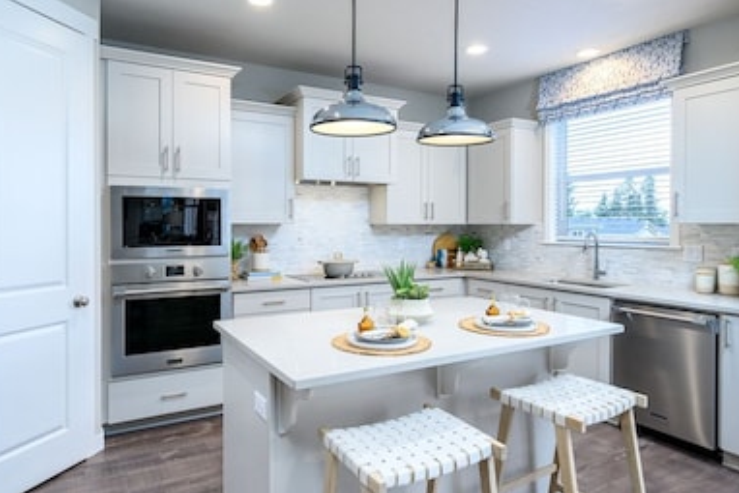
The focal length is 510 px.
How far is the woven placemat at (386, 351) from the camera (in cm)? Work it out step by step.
Endpoints: (331, 344), (430, 346)
Real size ≈ 36.2 cm
Size in pixels = √((430 - 331)² + (346 - 344)²) = 99 px
Depth = focal length · real size / size in pixels = 510 · 36.2 / 99 = 186.5 cm
